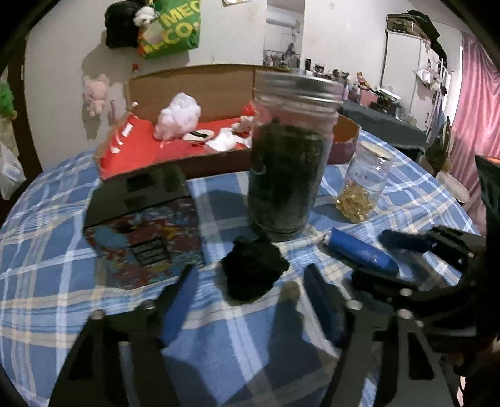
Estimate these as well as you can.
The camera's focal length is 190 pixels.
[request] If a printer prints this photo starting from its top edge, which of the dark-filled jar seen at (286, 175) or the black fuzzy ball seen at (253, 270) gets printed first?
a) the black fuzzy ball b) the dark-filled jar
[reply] b
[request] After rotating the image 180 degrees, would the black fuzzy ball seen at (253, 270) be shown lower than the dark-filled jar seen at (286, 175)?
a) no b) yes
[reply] a
